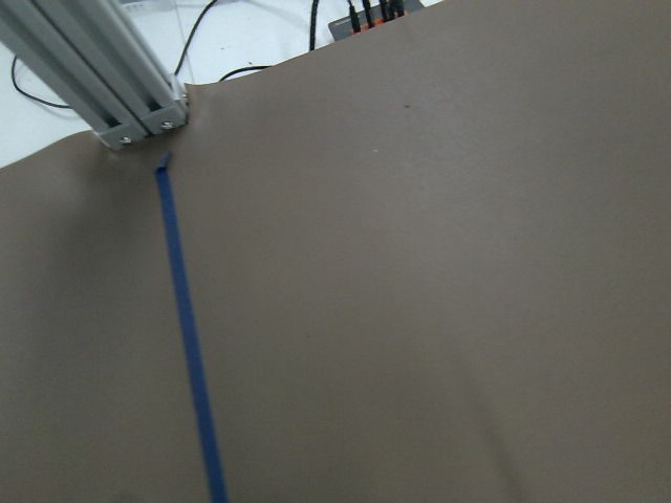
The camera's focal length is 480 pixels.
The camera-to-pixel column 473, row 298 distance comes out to 294 mm.
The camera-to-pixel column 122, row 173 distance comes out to 368 mm.
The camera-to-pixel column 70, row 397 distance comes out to 314 mm.
